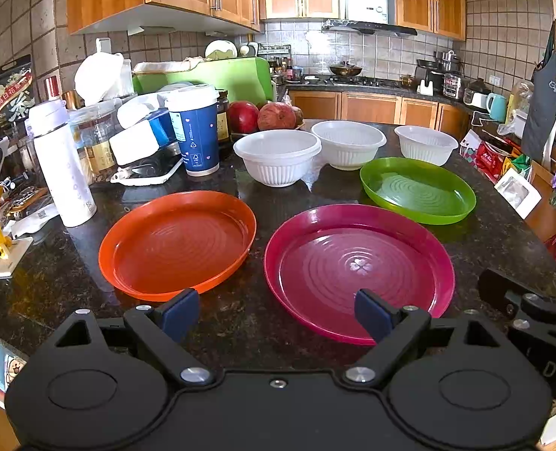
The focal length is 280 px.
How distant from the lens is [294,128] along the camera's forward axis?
23.29 inches

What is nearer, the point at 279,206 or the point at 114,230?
the point at 114,230

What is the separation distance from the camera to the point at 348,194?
1.310 feet

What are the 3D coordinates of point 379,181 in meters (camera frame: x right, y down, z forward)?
(0.160, -0.070, 0.418)

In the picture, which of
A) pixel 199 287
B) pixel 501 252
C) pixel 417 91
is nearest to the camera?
pixel 199 287

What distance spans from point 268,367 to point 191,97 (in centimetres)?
38.3

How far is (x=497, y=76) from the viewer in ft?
5.504

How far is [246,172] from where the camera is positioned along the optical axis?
472mm

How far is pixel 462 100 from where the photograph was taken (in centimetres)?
212.1

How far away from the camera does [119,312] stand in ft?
0.767

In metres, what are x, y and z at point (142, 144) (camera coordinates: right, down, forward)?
(-0.232, -0.140, 0.426)

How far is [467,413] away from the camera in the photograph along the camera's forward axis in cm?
3.9

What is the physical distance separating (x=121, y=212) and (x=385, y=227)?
0.377 metres

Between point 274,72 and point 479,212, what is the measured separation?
2.619 meters

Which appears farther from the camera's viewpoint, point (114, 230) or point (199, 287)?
point (114, 230)

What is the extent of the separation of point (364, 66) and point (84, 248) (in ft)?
10.764

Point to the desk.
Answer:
(247,324)

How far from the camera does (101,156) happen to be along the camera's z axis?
438mm
